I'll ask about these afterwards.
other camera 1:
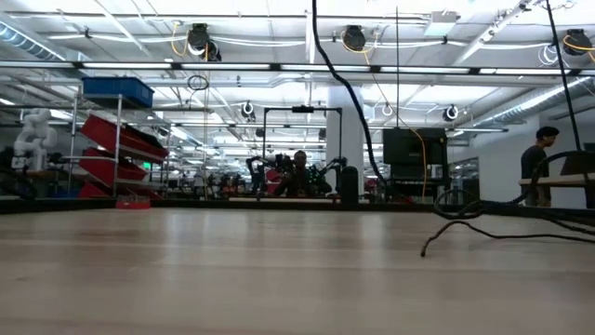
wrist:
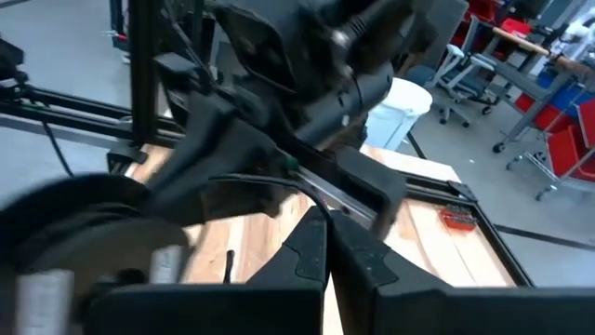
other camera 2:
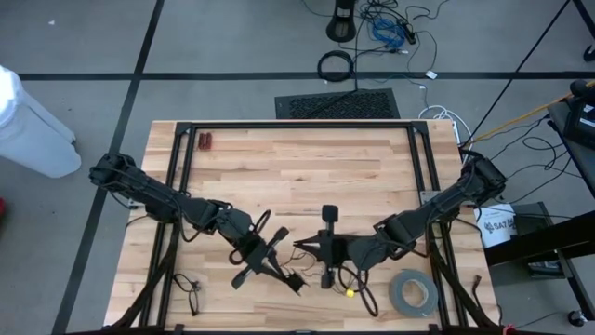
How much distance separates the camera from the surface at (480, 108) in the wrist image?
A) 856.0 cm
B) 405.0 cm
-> B) 405.0 cm
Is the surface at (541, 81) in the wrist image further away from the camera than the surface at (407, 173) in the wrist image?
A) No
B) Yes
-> B) Yes
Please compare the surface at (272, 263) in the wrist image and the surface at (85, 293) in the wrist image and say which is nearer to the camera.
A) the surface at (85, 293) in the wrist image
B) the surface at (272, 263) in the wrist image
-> B) the surface at (272, 263) in the wrist image
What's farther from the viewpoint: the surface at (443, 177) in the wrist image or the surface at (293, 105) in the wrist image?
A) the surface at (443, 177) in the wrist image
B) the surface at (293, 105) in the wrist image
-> A) the surface at (443, 177) in the wrist image
